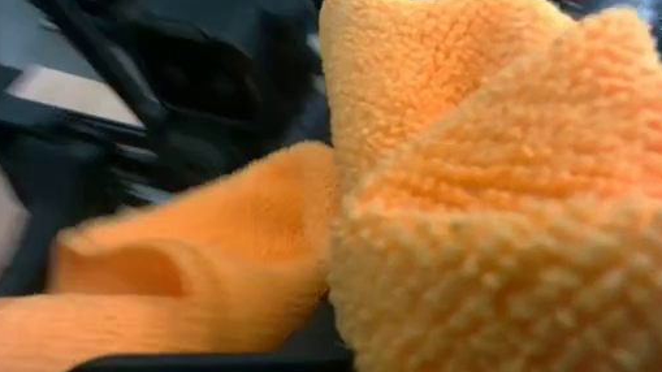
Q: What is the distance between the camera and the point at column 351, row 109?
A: 71 mm
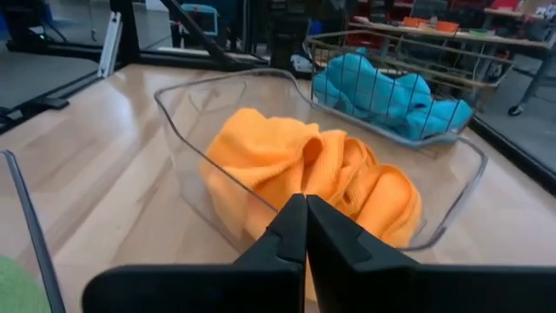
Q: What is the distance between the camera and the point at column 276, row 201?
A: 204 mm
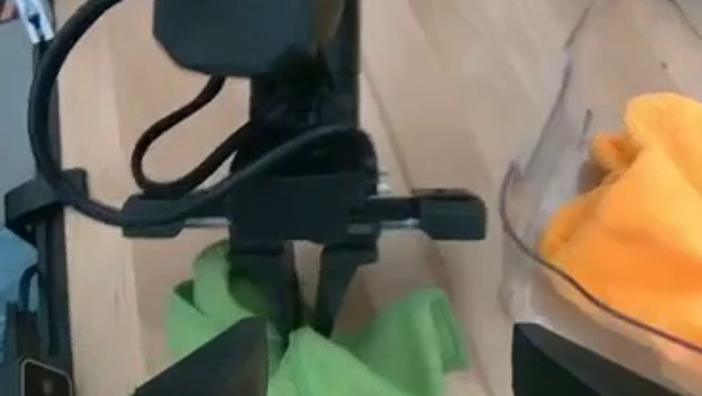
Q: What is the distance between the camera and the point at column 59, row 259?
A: 396 mm
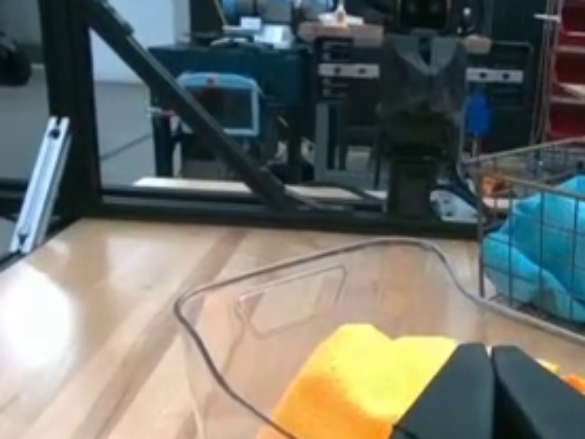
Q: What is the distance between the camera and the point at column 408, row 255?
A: 690 mm
